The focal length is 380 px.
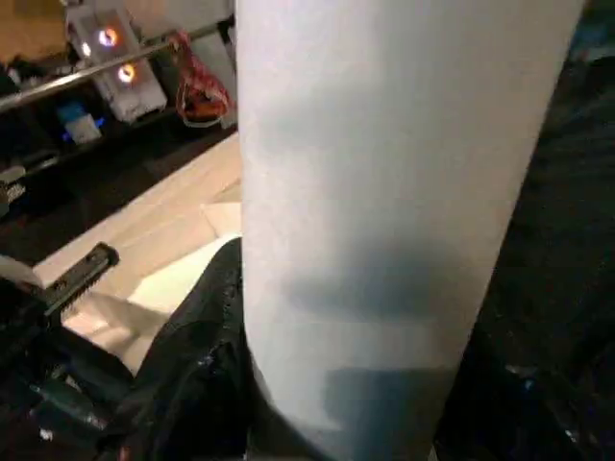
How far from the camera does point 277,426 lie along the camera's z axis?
0.071 m

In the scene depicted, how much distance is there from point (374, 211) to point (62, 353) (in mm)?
211

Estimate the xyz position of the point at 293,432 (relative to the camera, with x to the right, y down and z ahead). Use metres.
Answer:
(-0.003, 0.037, 0.069)

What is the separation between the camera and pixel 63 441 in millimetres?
175

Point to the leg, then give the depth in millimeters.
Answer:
(383, 193), 46 millimeters

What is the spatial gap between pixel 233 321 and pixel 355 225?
0.108 feet

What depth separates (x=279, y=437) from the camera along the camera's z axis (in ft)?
0.235

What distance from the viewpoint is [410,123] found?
4.2 centimetres

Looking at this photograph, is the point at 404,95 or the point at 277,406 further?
the point at 277,406

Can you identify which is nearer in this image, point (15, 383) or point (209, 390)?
point (209, 390)

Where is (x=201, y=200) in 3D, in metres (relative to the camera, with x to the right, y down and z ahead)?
(-0.138, -0.040, 0.488)

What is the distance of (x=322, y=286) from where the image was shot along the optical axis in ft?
0.173

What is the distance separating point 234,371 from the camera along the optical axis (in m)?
0.067

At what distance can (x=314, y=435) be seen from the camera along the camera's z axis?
6.7 centimetres

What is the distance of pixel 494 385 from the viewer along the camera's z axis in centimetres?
6.5

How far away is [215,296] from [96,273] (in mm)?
190
